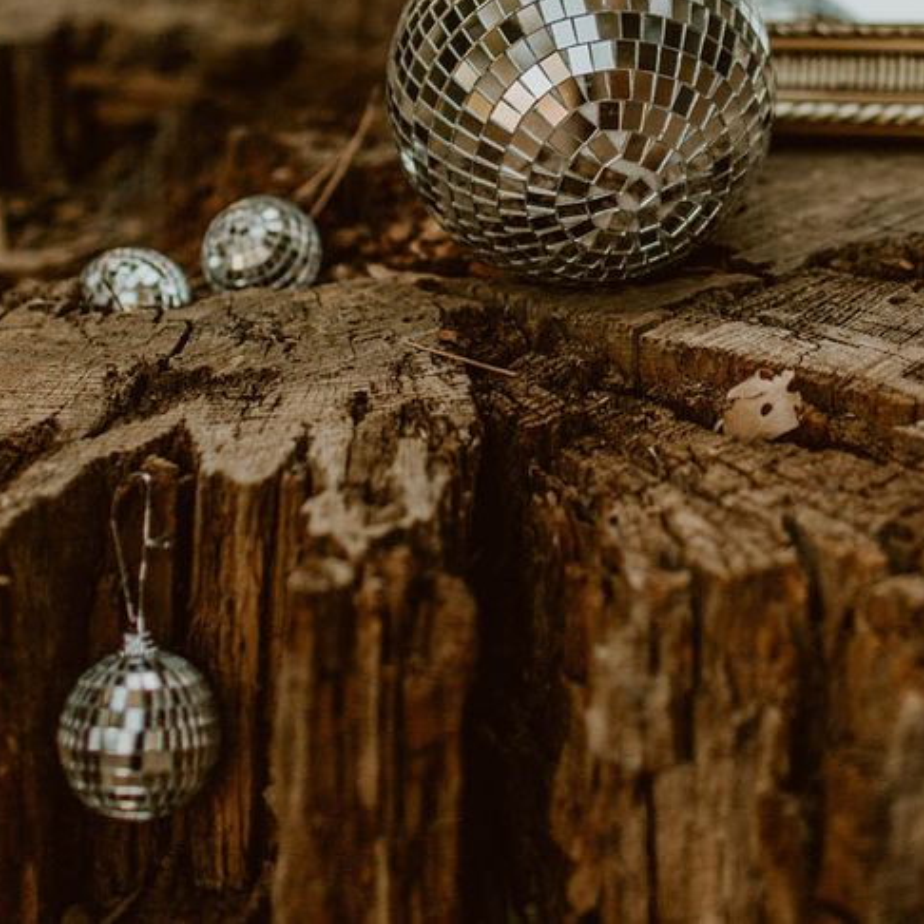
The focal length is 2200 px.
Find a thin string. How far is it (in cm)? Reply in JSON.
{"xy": [143, 550], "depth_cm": 52.1}
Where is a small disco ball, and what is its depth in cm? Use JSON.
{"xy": [578, 90], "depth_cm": 56.1}
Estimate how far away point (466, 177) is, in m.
0.571
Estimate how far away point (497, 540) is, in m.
0.542
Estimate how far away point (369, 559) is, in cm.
48.7
